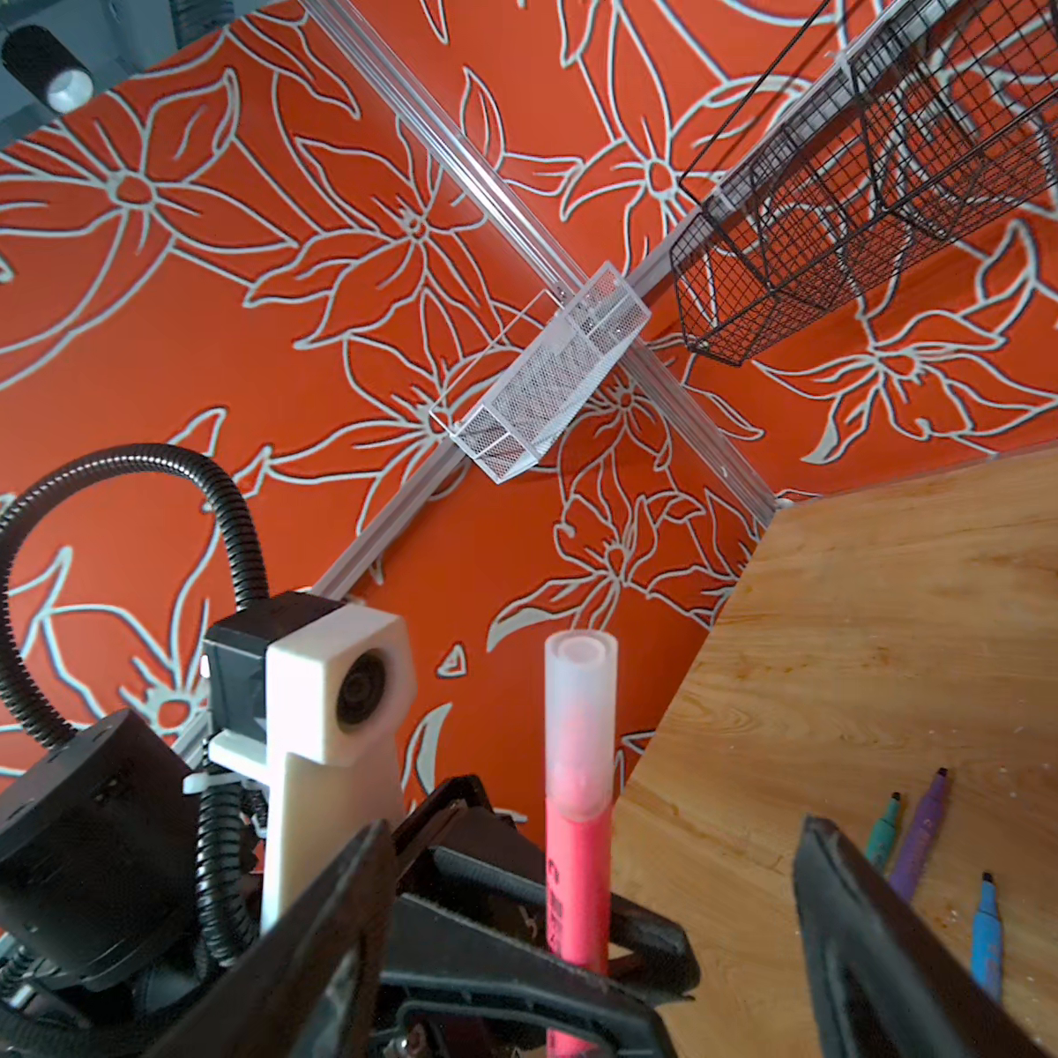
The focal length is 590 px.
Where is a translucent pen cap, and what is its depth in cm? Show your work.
Position in the image: (581, 724)
Edge pixels: (581, 630), (581, 818)
Size in the image = 818 - 630 = 188 px
True size ≈ 3.8 cm
Distance from the camera = focal length · true size / size in the image = 590 · 3.8 / 188 = 11.9 cm
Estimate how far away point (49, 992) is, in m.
0.195
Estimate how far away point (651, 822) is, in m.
0.667
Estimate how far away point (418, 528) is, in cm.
72.9
